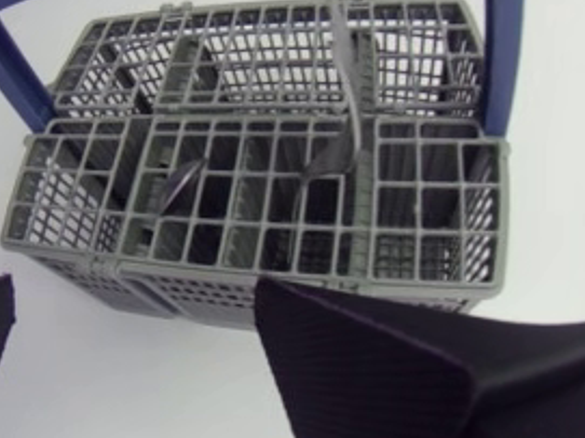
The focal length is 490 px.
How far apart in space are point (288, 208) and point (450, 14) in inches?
5.03

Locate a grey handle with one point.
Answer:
(339, 39)

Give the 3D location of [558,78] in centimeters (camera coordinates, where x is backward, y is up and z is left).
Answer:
(-33.5, 9.7, -21.6)

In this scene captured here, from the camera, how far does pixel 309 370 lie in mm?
91

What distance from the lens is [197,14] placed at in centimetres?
23.9

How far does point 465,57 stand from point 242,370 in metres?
0.206

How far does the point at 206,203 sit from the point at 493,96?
0.122m

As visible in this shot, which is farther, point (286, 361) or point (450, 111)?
point (450, 111)

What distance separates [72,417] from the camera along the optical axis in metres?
0.278

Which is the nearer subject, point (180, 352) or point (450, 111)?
point (450, 111)

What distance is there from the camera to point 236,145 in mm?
207

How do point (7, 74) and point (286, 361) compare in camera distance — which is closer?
point (286, 361)

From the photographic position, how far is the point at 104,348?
0.972 feet

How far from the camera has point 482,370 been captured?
54 millimetres

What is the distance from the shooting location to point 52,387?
0.942 ft

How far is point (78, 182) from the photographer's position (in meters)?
0.213

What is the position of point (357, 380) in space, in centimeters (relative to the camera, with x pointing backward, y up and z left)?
(-7.6, -2.6, -1.1)

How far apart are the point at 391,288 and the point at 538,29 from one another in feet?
1.010
